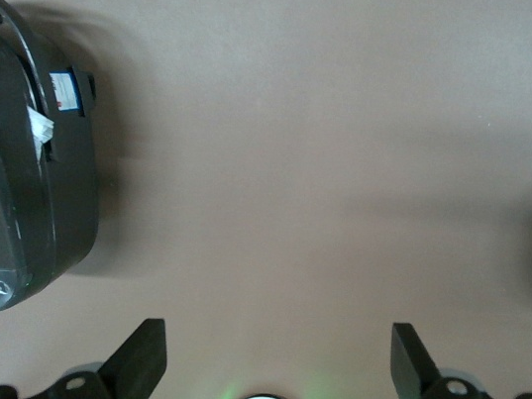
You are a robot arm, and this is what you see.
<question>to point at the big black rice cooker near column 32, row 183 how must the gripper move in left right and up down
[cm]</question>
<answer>left by 30.5 cm and up by 5.5 cm</answer>
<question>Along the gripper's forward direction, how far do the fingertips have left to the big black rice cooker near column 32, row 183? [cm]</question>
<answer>approx. 28.2 cm</answer>
